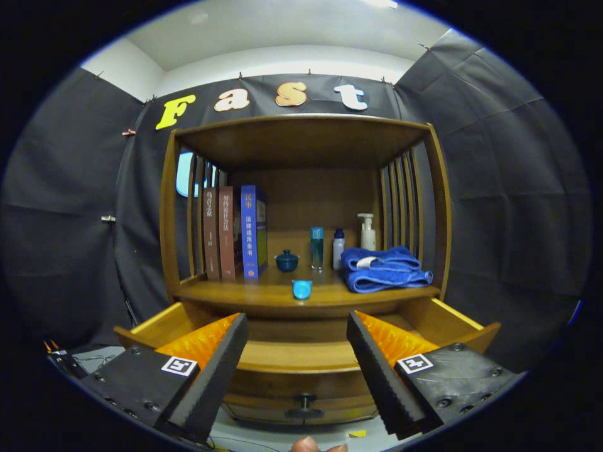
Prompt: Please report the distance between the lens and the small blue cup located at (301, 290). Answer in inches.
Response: 14.0 inches

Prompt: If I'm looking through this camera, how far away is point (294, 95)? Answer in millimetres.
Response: 1043 millimetres

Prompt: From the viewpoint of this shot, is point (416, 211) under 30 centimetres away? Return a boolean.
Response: False

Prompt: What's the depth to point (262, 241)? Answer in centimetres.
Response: 58.7 centimetres

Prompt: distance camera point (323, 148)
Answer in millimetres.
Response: 488 millimetres

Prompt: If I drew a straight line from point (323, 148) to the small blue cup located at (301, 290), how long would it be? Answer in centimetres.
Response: 38.8 centimetres

